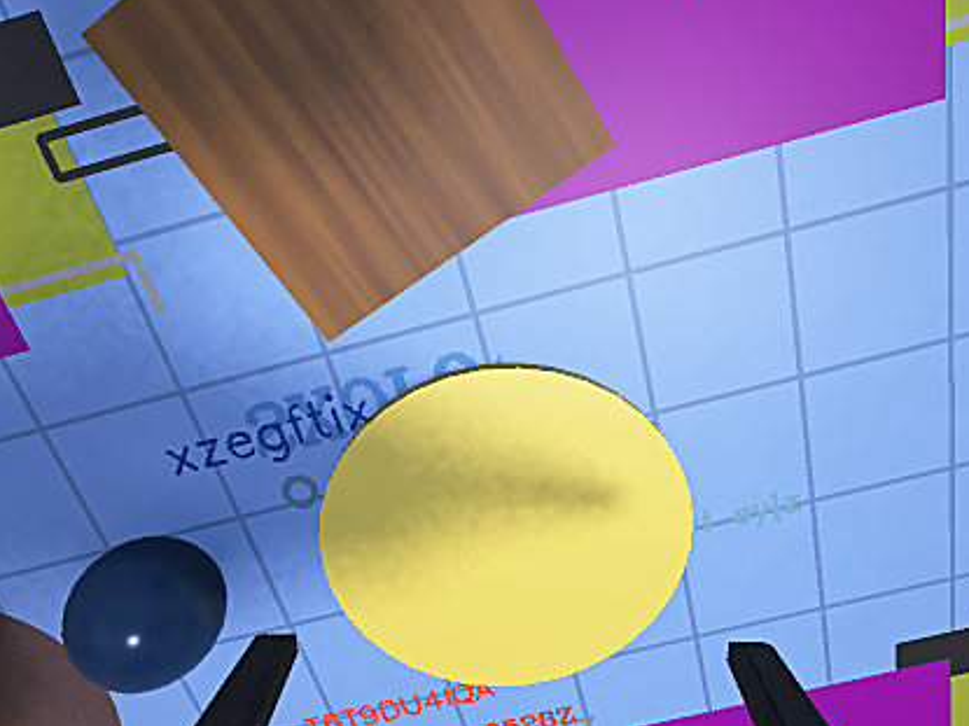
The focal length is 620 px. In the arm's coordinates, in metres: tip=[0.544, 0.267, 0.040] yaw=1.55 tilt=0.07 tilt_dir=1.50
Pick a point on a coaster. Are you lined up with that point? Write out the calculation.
Coaster: at (505, 524)
Spot straight below the gripper: (496, 512)
Gap right in the picture ~ 0.002 m
Gap up in the picture ~ -0.004 m
Picture right, in the arm's axes = (cos(yaw), sin(yaw)) = (cos(1.55), sin(1.55)) = (0.021, 1.000)
Picture up, in the arm's axes = (-sin(yaw), cos(yaw)) = (-1.000, 0.021)
Move = gap right * picture right + gap up * picture up = 0.002 * (0.021, 1.000) + (-0.004) * (-1.000, 0.021) = (0.004, 0.002) m
Target = tip + move = (0.544, 0.267) + (0.004, 0.002) = (0.548, 0.269) m
Distance to move = sqrt(0.004**2 + 0.002**2) = 0.004 m
Lined up (within 0.02 m)? 0.004 < 0.02, so yes
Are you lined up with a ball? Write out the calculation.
Ball: at (143, 615)
Spot straight below the gripper: (496, 512)
Gap right in the picture ~ -0.078 m
Gap up in the picture ~ -0.006 m
Picture right, in the arm's axes = (cos(yaw), sin(yaw)) = (cos(1.55), sin(1.55)) = (0.021, 1.000)
Picture up, in the arm's axes = (-sin(yaw), cos(yaw)) = (-1.000, 0.021)
Move = gap right * picture right + gap up * picture up = -0.078 * (0.021, 1.000) + (-0.006) * (-1.000, 0.021) = (0.004, -0.078) m
Target = tip + move = (0.544, 0.267) + (0.004, -0.078) = (0.548, 0.189) m
Distance to move = sqrt(0.004**2 + (-0.078)**2) = 0.078 m
Lined up (within 0.02 m)? 0.078 >= 0.02, so no
